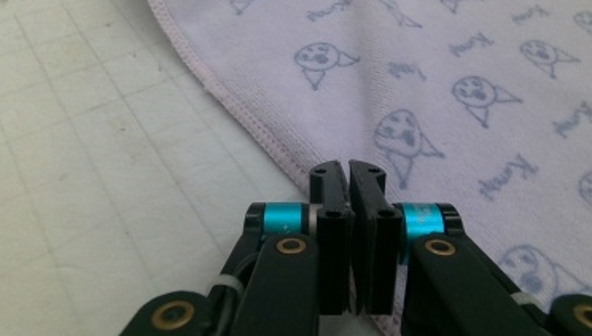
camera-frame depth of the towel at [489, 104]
14.2 cm
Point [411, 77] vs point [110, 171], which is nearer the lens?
point [110, 171]
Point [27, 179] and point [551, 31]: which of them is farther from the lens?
point [551, 31]
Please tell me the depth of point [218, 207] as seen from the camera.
11.3 cm
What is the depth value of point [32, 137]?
12.4 cm
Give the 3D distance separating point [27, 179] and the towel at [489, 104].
17.3 cm
